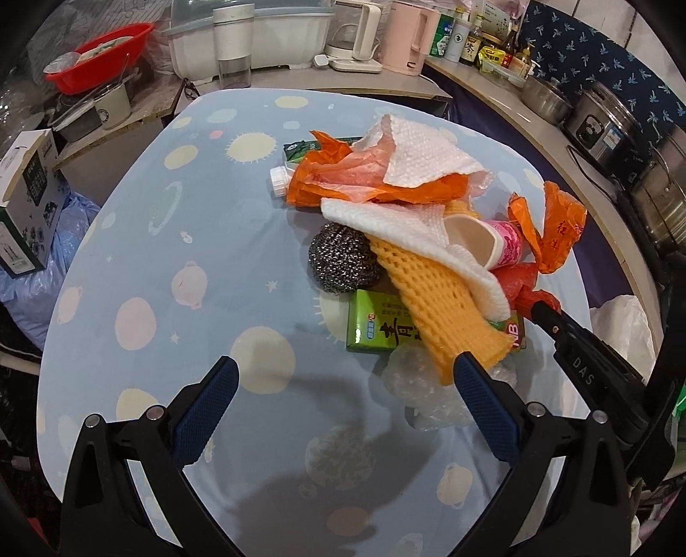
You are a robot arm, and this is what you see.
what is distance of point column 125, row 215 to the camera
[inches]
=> 8.5 inches
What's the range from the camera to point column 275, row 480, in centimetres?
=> 13.9 centimetres
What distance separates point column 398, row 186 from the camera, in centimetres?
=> 16.9 centimetres
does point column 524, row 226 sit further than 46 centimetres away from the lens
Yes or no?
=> no
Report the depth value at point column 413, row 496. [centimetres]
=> 14.4 centimetres
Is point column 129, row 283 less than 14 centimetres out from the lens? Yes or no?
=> no
